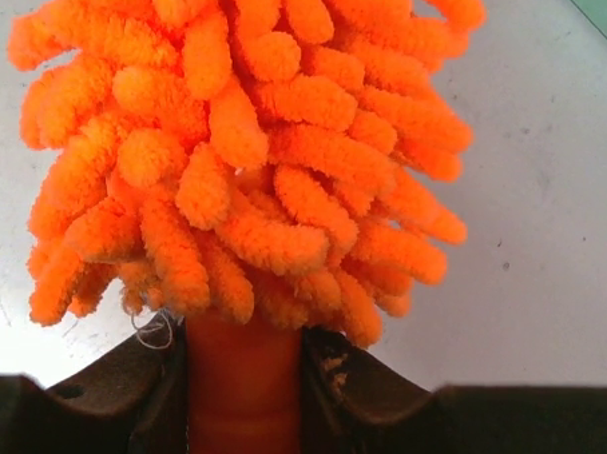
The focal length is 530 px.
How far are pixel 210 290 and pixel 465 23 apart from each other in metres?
0.071

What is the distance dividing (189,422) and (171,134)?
0.057 metres

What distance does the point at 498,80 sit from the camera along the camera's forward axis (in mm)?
397

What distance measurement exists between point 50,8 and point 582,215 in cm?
42.2

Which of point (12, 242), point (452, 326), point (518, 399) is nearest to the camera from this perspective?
point (518, 399)

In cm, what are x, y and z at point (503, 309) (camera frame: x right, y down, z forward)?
(14.5, 6.0, 39.9)

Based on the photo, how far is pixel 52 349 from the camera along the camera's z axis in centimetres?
29.7

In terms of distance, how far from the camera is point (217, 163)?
88 millimetres

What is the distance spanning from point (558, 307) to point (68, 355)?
349mm

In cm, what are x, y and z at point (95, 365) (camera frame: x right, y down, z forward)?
(-3.5, 2.3, 8.6)

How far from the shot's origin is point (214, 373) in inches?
4.07

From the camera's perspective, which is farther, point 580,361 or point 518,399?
point 580,361

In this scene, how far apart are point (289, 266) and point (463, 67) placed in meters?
0.340

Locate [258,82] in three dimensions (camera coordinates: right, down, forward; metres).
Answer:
(-0.008, -0.025, 0.092)

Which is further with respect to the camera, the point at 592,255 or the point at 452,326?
the point at 592,255

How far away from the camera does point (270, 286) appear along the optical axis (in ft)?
0.326

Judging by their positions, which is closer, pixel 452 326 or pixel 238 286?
pixel 238 286

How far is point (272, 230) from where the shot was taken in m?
0.092

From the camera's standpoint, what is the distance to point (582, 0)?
1.344 ft

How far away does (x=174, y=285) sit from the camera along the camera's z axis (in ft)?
0.286

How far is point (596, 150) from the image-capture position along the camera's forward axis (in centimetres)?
42.6

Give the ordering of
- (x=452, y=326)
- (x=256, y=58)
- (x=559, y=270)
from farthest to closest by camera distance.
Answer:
(x=559, y=270) → (x=452, y=326) → (x=256, y=58)
